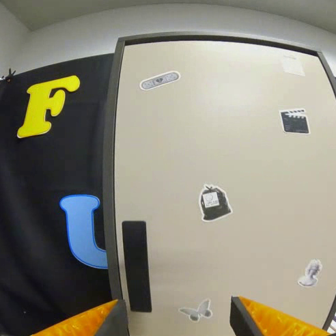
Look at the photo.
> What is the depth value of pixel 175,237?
26.6 cm or so.
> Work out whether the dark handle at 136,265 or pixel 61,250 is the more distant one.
Pixel 61,250 lies farther out.
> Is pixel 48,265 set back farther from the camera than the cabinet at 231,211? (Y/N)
Y
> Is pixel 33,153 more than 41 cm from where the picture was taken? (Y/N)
Y
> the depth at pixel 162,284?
Estimated at 25.8 cm.
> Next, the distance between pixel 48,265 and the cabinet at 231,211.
I'd say 77.7 cm.
